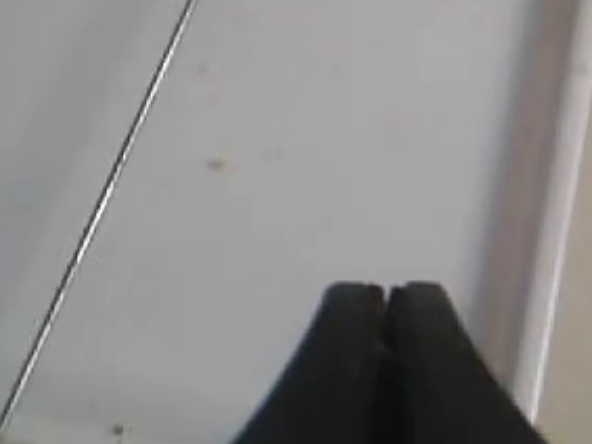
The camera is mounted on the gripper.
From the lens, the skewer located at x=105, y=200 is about 278 mm away.
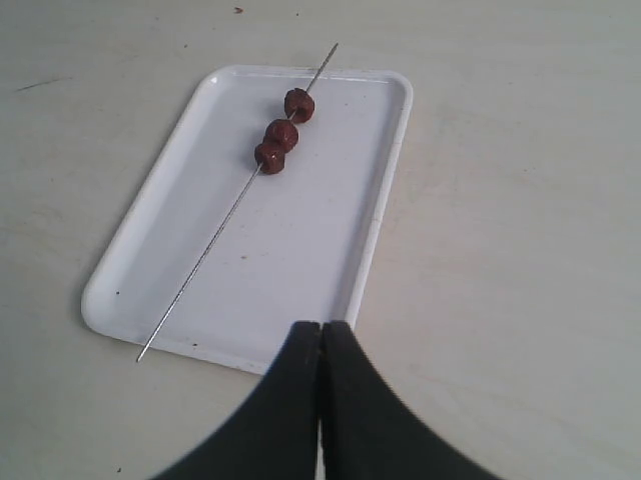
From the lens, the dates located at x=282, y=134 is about 374 mm away.
